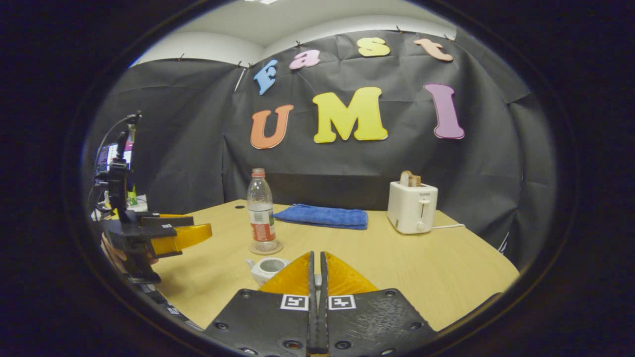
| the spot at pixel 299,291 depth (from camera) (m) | 0.075 |
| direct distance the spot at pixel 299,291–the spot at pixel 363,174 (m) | 0.660 |
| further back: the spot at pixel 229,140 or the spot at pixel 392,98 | spot at pixel 229,140 |
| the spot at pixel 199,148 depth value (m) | 0.908 |
